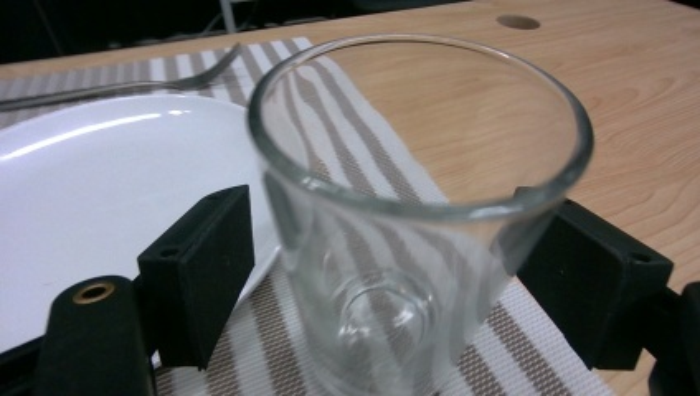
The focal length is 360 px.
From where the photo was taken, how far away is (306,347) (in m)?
0.145

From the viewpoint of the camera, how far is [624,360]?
7.0 cm

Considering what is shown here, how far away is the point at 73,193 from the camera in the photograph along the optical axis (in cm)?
20.4

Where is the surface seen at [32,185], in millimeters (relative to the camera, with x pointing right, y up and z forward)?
(-185, 7, 207)

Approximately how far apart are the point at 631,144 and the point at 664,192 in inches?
1.91

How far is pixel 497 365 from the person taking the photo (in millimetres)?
141

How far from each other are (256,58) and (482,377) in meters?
0.319

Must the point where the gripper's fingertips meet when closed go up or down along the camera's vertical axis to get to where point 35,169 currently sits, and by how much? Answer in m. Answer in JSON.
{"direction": "up", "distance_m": 0.025}

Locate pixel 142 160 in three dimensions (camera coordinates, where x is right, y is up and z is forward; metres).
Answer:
(-0.131, 0.024, 0.226)

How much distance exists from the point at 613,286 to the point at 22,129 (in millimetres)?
307

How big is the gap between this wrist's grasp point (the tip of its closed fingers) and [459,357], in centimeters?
6.9

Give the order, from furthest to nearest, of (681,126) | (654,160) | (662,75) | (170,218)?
1. (662,75)
2. (681,126)
3. (654,160)
4. (170,218)

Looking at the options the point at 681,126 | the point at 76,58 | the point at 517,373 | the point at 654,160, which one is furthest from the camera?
the point at 76,58

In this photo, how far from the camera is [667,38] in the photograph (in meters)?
0.377

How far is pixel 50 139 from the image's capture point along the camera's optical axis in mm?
232

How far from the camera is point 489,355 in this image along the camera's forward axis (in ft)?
0.471

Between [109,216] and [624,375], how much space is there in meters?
0.249

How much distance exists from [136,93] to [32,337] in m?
0.215

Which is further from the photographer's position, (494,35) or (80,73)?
(494,35)

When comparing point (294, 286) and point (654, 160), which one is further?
point (654, 160)

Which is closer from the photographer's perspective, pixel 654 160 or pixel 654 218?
pixel 654 218

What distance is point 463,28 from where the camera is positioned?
0.392m

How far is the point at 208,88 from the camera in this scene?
0.989 feet

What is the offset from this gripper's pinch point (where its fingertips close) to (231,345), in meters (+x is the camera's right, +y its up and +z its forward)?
(-0.058, -0.053, 0.032)

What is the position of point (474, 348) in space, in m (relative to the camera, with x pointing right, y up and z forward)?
(0.051, -0.061, 0.145)

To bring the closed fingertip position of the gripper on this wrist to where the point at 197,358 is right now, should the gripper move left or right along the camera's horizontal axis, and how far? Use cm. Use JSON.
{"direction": "left", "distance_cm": 4.0}

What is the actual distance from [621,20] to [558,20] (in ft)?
0.243
